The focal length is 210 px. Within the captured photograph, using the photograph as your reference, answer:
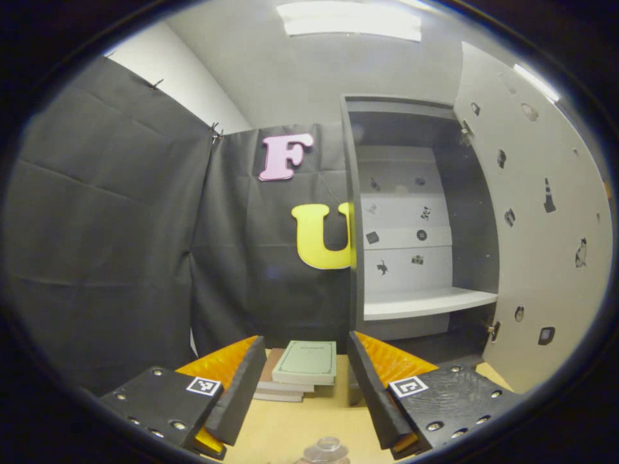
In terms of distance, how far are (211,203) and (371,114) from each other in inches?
35.25

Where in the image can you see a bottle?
(325, 448)

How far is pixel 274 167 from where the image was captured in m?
1.066

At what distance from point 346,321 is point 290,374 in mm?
396

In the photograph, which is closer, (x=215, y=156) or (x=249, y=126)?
(x=215, y=156)

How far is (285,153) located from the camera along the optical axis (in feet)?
3.577

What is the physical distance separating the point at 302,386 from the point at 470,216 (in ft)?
2.542

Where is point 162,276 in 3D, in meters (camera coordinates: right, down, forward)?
(-0.635, 0.215, 0.706)

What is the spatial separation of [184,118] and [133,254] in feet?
3.083

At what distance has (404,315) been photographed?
0.384m

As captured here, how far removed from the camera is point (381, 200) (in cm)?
73.5

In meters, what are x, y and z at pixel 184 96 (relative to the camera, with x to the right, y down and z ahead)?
(-1.099, -1.373, 1.182)

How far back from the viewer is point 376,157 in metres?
0.780

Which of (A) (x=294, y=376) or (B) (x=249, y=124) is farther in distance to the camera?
(B) (x=249, y=124)

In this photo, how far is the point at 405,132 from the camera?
0.611 metres

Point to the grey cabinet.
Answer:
[358, 210]

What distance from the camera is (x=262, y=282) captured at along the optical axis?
0.880 metres

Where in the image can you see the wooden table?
(282, 428)

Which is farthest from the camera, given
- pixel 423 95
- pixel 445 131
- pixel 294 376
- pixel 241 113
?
pixel 241 113

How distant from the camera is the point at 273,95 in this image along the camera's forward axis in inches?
81.38
